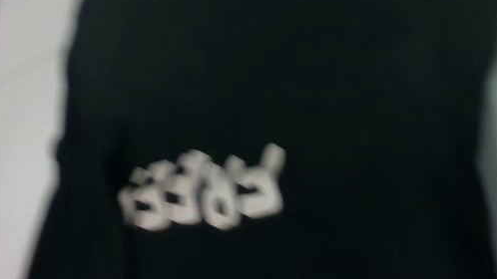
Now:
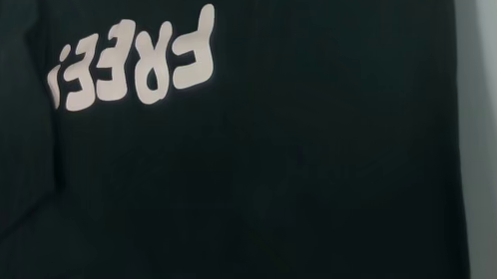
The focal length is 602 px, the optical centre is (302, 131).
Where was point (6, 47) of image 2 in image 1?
[80, 163]
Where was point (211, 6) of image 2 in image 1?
[274, 145]
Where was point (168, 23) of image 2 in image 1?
[233, 157]
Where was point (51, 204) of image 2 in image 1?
out of view
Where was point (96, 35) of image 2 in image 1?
[166, 161]
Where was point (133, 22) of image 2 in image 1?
[201, 153]
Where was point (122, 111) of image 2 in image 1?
[192, 233]
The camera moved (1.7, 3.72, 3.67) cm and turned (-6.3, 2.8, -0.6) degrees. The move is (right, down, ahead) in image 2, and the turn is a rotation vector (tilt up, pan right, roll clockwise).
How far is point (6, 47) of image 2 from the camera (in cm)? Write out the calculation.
In image 1: (80, 163)
Lens distortion: small
Corrected for the turn = (80, 163) rotated by (6.3, -2.8, 0.6) degrees = (46, 94)
Disparity in y = 94 - 47 = 47 px
Pixels from centre = 94 - 131 = -37 px
Depth = (focal length · move down - pixels from centre · move ahead) / disparity = (602 · 3.72 - (-37) · 3.67) / 47 = (2239.44 - (-135.79)) / 47 = 2375.23 / 47 = 50.5 cm
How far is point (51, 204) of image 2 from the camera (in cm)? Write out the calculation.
In image 1: out of view, so can't triangulate
Depth by eye ≈ 42.2 cm
